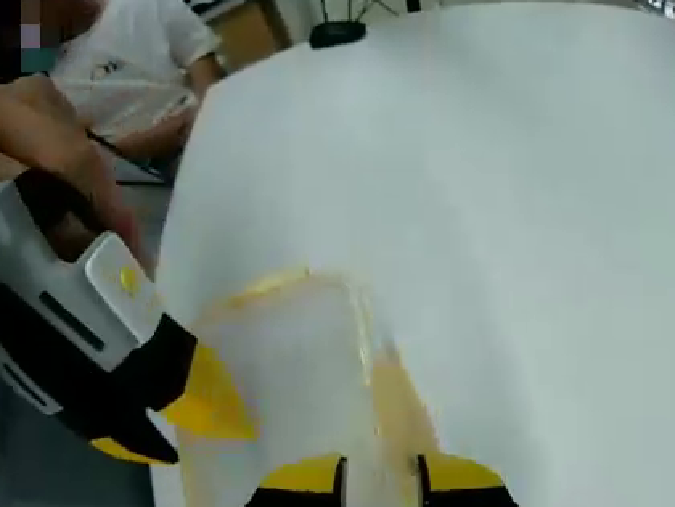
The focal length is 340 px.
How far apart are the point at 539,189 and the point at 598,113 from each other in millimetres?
150

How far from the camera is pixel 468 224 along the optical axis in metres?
0.24

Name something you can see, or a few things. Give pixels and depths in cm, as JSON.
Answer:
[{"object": "container", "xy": [285, 380], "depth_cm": 22.3}, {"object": "side latch", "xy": [397, 404], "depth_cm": 18.9}]

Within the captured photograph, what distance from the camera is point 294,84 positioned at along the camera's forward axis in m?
0.45

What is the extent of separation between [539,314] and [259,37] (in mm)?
1845

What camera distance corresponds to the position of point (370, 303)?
0.23 meters

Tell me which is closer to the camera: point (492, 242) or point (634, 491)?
point (634, 491)

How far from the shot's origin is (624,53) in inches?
12.15

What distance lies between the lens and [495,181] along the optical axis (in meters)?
0.25

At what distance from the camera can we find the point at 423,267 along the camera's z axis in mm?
231

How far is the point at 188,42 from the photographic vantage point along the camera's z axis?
68.8 centimetres

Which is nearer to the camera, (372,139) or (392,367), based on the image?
(392,367)

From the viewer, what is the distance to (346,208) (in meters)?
0.28

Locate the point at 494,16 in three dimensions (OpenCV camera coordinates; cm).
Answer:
(24.4, -41.4, 43.2)

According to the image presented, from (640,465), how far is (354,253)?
252 mm

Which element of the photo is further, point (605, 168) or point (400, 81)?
point (400, 81)

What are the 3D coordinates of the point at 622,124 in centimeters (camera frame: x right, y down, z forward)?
(28.4, -14.7, 24.2)

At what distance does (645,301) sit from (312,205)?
27.7cm
